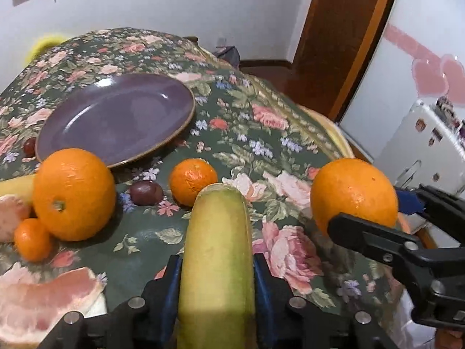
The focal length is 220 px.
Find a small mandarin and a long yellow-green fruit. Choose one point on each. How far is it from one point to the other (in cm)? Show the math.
Small mandarin: at (193, 181), depth ≈ 15.8 cm
Long yellow-green fruit: at (216, 279), depth ≈ 9.1 cm
Gap across the image ≈ 5.1 cm
Depth gap = 15.8 - 9.1 = 6.7 cm
Distance = √(gap across the image² + depth gap²) = √(5.1² + 6.7²) = 8.4 cm
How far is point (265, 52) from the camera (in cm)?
175.8
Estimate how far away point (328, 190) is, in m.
0.118
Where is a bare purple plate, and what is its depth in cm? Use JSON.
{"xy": [116, 115], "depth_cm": 23.5}
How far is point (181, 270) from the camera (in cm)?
10.5
